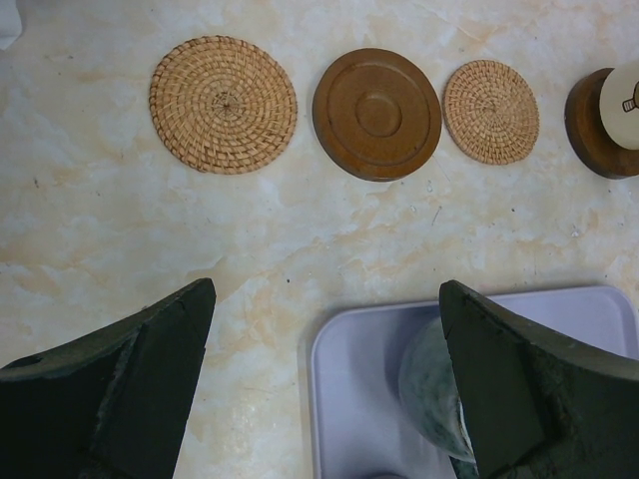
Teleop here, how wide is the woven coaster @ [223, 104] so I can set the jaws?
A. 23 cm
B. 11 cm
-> B
